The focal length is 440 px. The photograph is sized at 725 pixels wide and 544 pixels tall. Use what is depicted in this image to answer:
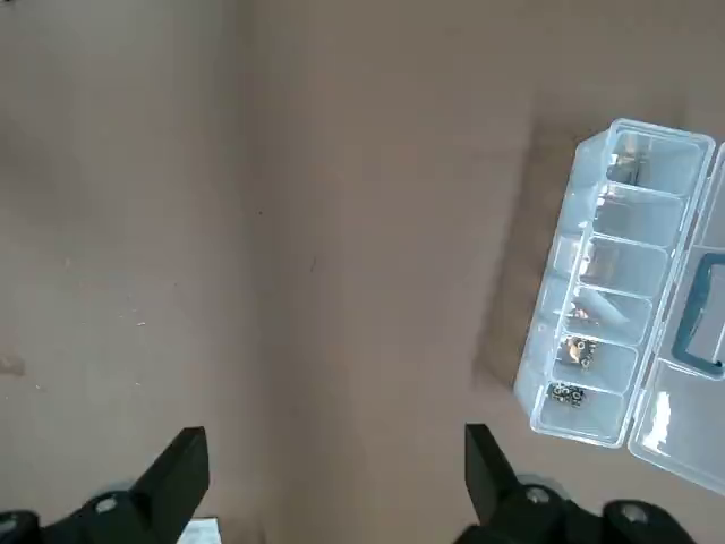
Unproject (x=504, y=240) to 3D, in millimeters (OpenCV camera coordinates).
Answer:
(183, -43, 571)

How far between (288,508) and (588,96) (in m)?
0.691

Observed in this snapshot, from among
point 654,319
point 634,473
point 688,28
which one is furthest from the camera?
point 634,473

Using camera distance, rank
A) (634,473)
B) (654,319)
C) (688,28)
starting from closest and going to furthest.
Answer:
(654,319)
(688,28)
(634,473)

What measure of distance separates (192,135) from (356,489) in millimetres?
538

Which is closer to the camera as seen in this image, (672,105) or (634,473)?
(672,105)

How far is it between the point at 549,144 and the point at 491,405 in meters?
0.352

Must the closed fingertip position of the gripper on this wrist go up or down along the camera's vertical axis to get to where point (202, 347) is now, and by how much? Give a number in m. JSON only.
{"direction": "down", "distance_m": 0.048}

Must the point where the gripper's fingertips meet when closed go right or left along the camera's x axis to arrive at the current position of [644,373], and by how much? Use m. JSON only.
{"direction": "right", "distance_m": 0.311}

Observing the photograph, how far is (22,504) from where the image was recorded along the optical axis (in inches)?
25.83

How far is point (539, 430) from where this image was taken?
0.500m

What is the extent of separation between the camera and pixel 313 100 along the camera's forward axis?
0.560 m

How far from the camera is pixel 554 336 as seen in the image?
1.616 ft

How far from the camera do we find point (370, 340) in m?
0.597

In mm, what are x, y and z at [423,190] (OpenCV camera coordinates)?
(76, -107, 568)

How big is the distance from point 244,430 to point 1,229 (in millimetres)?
436

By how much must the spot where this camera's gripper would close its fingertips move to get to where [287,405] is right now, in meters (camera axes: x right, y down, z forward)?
(-0.099, 0.130, 0.459)

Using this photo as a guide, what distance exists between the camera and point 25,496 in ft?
2.145

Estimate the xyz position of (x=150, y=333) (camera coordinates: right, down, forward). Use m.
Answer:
(-0.299, 0.084, 0.611)

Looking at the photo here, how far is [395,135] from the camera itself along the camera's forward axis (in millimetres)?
561

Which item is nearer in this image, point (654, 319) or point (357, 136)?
point (654, 319)

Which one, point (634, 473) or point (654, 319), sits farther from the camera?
point (634, 473)

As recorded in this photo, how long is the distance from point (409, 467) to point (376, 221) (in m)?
0.348

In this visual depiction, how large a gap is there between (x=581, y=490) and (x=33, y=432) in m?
0.794

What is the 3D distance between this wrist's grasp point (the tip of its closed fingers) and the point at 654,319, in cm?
44.4

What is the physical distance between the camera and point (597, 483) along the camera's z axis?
606mm

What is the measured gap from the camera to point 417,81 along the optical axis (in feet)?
1.808
